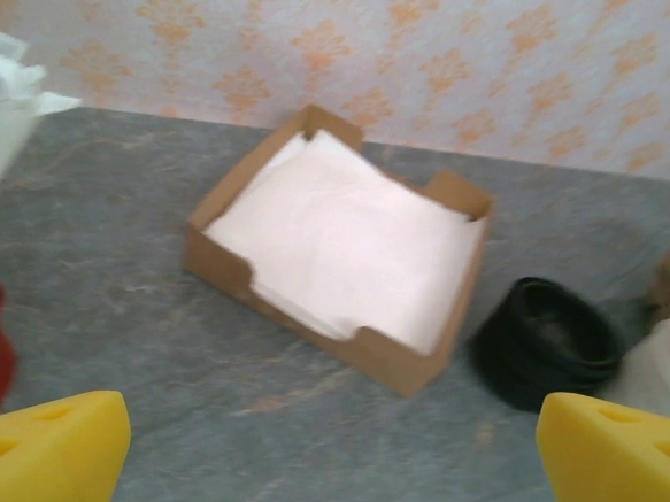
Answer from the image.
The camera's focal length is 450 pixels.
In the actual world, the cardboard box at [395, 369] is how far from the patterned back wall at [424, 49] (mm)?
Best guess: 335 millimeters.
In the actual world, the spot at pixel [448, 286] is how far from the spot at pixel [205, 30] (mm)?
Best guess: 326 millimeters.
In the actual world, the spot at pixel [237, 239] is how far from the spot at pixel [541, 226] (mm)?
Best guess: 364 millimeters.
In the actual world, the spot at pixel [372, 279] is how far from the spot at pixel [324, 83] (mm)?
Best guess: 235 millimeters.
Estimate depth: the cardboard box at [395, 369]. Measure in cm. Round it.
Around 32 centimeters.
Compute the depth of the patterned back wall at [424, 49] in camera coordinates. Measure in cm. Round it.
Maybe 47 centimeters.
